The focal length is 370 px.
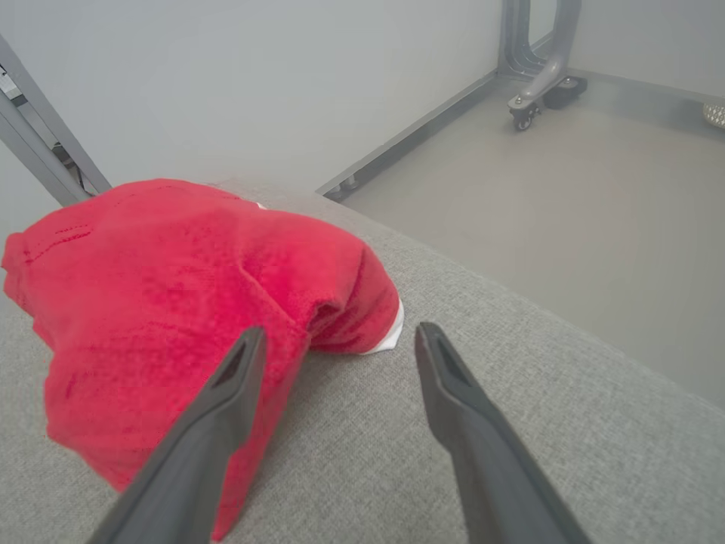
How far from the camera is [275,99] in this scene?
0.600 m

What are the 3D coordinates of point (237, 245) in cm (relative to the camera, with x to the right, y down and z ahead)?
(-4.5, -0.9, 13.0)

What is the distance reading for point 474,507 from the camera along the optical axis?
0.065m

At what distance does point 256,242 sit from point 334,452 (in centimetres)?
8.3

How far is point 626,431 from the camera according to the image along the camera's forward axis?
0.438 ft

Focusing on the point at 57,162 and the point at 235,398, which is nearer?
the point at 235,398

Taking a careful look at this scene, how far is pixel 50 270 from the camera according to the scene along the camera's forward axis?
131mm

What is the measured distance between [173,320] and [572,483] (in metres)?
0.143

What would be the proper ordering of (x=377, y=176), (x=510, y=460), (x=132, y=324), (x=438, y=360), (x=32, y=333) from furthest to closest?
(x=377, y=176) → (x=32, y=333) → (x=132, y=324) → (x=438, y=360) → (x=510, y=460)

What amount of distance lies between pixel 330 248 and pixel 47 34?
1.598 feet

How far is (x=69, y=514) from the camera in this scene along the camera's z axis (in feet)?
0.415

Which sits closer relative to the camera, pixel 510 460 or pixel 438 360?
pixel 510 460

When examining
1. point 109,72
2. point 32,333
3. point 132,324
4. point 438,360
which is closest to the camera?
point 438,360

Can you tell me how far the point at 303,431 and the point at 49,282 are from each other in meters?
0.111

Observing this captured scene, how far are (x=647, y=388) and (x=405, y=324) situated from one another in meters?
0.096

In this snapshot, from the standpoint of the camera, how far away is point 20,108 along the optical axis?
39.4 cm

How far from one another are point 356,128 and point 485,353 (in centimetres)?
66.5

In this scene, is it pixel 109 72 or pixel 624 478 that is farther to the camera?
pixel 109 72

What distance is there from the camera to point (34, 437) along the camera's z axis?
0.499ft

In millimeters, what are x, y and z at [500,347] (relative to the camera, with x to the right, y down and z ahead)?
(59, 33, 165)

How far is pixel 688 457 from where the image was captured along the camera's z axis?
4.90 inches

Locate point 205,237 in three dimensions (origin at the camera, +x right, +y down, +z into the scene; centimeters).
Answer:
(-5.9, -1.3, 13.6)

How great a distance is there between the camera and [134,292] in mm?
125
